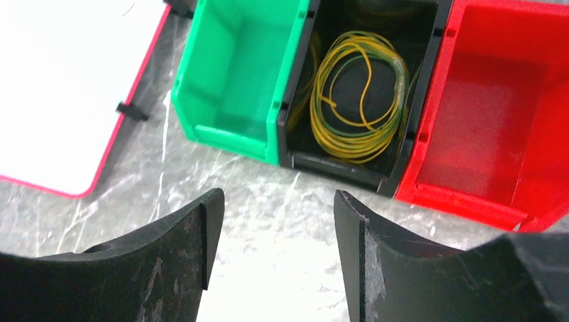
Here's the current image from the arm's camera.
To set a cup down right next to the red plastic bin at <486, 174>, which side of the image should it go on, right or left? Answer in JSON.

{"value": "right"}

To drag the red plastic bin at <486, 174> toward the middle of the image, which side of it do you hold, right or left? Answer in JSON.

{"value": "left"}

